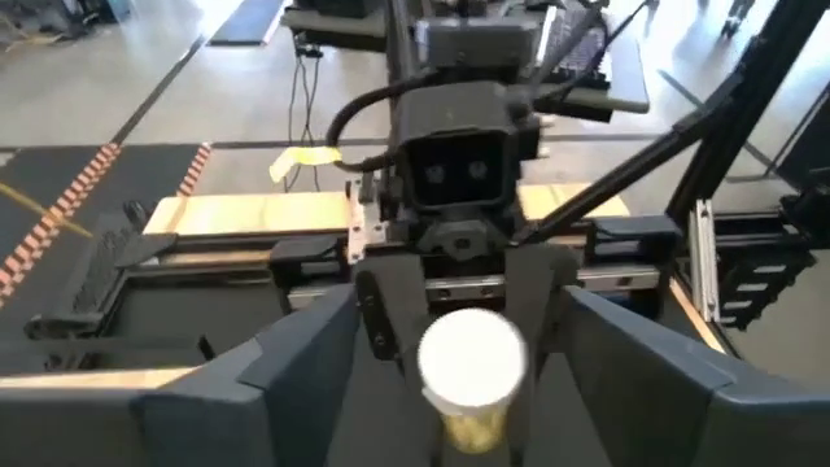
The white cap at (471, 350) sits 0.01 m from the gripper's fingertips.
